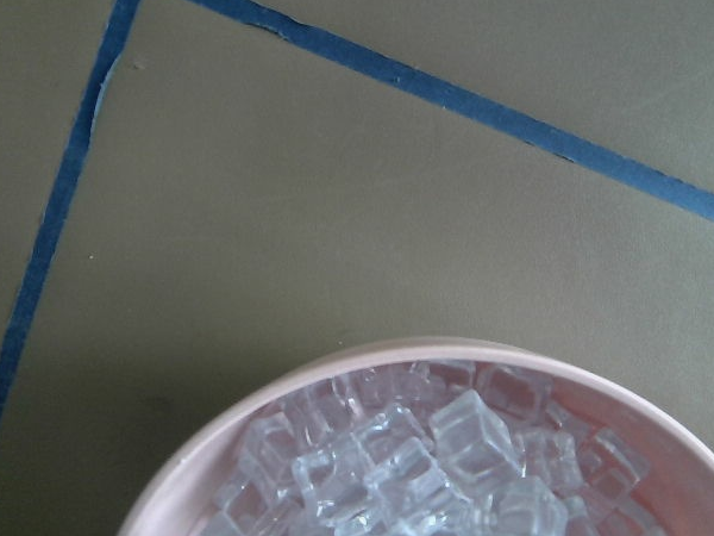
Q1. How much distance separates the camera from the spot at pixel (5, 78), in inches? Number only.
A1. 9.2

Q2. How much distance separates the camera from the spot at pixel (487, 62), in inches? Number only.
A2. 8.8

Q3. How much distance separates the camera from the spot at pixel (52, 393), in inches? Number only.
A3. 10.0

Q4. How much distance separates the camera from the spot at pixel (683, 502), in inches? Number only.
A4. 7.0

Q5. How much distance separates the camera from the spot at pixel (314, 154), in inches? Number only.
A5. 9.2

